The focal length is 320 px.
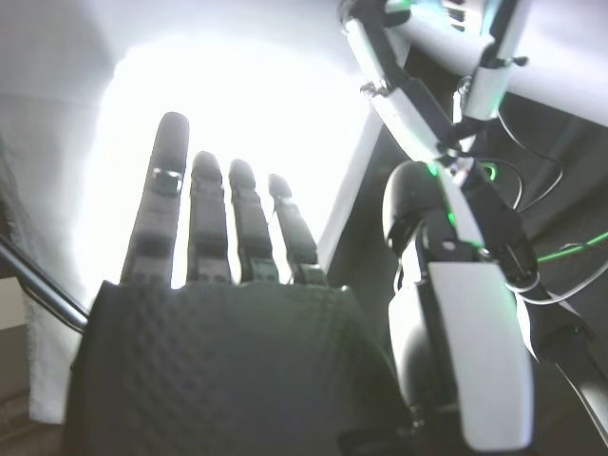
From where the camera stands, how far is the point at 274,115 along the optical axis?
488 mm

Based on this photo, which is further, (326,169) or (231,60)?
(326,169)

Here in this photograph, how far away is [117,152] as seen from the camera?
0.37 m

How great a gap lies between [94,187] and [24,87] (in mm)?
117

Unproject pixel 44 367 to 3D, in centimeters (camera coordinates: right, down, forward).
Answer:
(-39.5, 17.1, 44.9)

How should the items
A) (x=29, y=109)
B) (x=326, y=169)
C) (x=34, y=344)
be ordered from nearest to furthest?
(x=29, y=109)
(x=34, y=344)
(x=326, y=169)

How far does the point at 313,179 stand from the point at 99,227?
379 mm

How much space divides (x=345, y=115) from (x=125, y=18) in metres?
0.39

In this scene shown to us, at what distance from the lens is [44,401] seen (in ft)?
1.54

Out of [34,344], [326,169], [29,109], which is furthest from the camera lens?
[326,169]

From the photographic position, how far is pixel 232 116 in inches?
17.40

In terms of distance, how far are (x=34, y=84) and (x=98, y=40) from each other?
74mm

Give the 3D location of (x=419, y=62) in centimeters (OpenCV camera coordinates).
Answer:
(23.0, -41.1, 68.0)

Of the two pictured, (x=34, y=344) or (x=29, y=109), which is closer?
(x=29, y=109)

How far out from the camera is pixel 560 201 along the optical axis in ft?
2.46

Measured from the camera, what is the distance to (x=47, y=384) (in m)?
0.46

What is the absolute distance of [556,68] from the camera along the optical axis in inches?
14.83

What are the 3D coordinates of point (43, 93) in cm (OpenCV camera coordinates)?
(-26.8, -15.6, 30.2)

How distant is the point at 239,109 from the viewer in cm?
44.6

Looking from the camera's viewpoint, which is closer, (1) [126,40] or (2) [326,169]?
(1) [126,40]

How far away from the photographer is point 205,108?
0.41 m

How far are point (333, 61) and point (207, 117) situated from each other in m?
0.24

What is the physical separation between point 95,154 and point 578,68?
563 mm
